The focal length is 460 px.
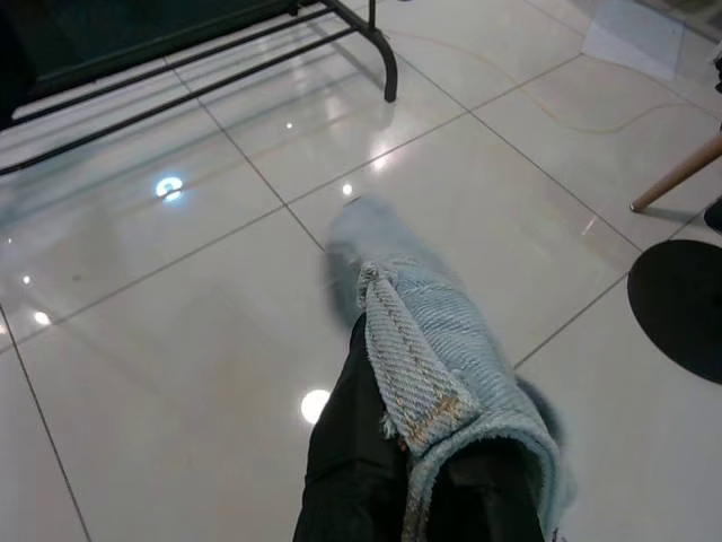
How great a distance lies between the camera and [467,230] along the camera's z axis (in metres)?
0.96

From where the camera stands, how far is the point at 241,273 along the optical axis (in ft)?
2.87

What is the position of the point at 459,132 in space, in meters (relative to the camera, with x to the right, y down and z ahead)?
(0.231, -0.330, 1.112)

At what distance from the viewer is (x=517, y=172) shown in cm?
105.5

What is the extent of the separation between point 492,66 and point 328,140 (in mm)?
543

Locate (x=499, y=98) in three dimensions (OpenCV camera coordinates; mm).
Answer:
(350, -442, 1190)

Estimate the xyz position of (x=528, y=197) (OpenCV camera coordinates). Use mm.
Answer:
(364, -160, 1017)

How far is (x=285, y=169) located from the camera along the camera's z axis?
1.01 metres

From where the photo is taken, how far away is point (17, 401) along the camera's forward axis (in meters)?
0.74

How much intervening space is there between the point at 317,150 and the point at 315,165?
4.6 centimetres

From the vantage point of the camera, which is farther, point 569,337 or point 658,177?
point 658,177

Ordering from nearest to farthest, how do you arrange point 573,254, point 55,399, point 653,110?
point 55,399, point 573,254, point 653,110

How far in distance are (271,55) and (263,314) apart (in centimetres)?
76.7

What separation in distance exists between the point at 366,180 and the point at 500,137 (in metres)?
0.36

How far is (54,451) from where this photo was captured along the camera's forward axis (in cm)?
70.5

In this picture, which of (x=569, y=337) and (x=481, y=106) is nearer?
(x=569, y=337)

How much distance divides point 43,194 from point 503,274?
0.95 meters

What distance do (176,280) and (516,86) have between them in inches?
38.68

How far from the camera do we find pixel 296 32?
4.248ft

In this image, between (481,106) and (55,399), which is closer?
(55,399)

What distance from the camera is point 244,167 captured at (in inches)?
39.78

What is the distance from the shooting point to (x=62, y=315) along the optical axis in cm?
81.9

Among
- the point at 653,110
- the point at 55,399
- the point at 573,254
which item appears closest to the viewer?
the point at 55,399
